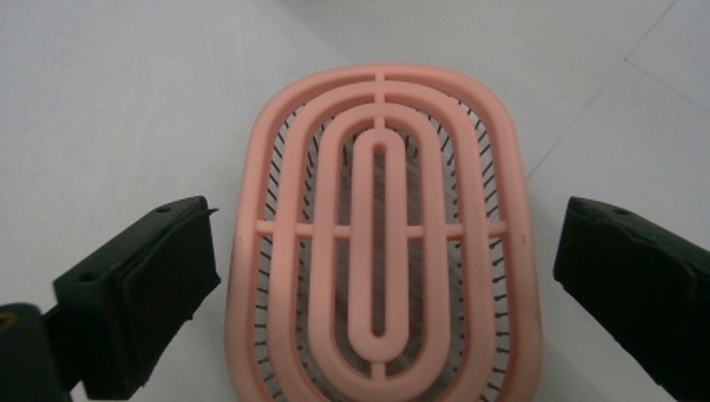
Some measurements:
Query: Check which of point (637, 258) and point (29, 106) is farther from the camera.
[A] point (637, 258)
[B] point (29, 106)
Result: [B]
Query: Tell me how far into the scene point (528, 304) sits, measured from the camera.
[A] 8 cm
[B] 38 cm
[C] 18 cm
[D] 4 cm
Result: [A]
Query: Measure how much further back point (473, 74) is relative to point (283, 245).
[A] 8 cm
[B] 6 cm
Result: [B]
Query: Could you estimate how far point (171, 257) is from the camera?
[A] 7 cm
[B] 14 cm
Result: [A]
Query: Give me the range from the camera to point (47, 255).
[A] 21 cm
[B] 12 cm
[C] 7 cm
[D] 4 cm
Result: [B]
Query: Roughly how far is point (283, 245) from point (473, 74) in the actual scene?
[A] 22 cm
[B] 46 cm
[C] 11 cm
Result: [C]
